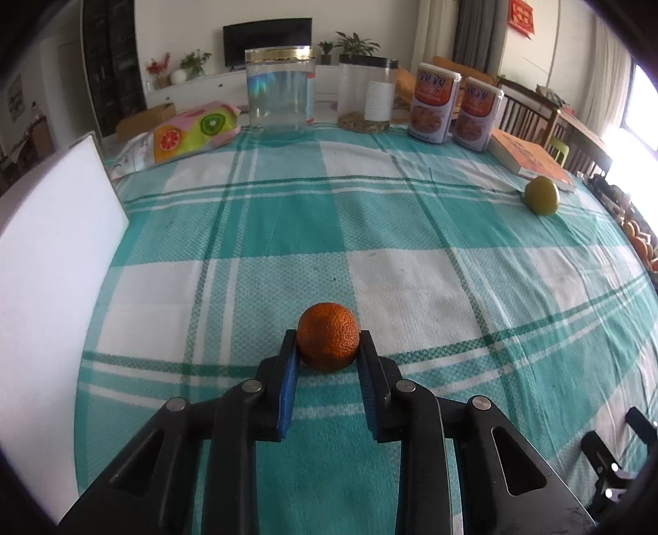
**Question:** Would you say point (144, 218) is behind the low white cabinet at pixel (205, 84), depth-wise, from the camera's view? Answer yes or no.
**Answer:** No

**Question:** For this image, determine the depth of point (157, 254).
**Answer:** The distance from the camera to point (157, 254) is 17 cm.

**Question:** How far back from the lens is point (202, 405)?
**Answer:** The camera sees point (202, 405) at a depth of 7 cm.

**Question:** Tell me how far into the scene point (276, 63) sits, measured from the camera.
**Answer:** Relative to the camera, point (276, 63) sits at a depth of 22 cm.

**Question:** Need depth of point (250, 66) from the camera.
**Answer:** Point (250, 66) lies at roughly 22 cm from the camera.

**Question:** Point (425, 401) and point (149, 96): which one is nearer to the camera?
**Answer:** Between point (425, 401) and point (149, 96), the lens is nearest to point (425, 401).

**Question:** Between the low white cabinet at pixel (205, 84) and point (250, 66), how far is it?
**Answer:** A straight line from point (250, 66) to the low white cabinet at pixel (205, 84) would be 247 cm long.

